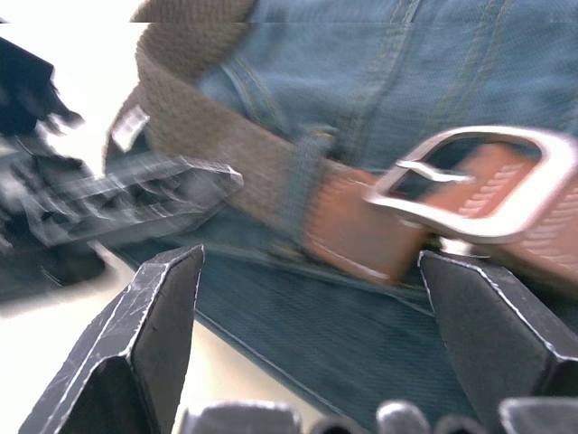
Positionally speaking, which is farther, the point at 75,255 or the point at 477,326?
the point at 75,255

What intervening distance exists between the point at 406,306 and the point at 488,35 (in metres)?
0.10

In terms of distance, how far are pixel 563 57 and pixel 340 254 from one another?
9.7cm

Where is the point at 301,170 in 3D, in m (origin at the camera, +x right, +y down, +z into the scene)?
(0.004, -0.017, 0.132)

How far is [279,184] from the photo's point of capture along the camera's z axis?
13.7 centimetres

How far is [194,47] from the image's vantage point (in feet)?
0.68

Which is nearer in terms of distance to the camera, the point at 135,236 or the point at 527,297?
the point at 527,297

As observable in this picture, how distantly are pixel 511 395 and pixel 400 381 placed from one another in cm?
4.3

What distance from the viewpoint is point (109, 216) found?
0.422ft

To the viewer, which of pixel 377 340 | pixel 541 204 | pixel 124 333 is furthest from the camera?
pixel 377 340

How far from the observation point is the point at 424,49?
0.14 m

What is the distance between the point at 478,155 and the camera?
10.3 centimetres

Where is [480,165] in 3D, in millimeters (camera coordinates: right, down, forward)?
(53, -14, 98)

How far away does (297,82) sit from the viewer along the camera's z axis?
16.7 cm

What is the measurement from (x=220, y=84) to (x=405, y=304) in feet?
0.50

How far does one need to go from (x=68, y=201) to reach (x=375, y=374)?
4.82 inches

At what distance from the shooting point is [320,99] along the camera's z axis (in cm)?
15.4

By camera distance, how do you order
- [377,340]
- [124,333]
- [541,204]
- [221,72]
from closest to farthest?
[124,333], [541,204], [377,340], [221,72]

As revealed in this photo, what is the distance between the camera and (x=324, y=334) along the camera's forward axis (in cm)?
12.2

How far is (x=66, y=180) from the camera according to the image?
5.39 inches

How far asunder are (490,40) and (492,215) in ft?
0.27

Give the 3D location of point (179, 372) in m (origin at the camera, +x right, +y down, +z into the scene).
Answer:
(-0.025, 0.035, 0.079)

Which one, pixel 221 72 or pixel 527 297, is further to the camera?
pixel 221 72
